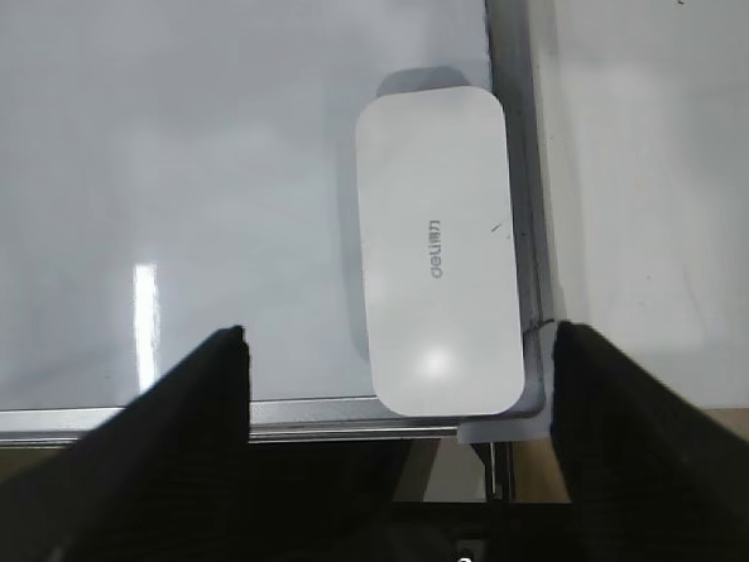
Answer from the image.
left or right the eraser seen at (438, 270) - right
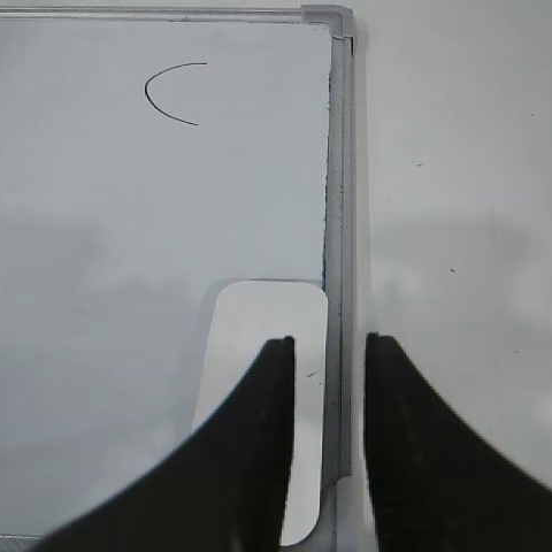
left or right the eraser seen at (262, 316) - left
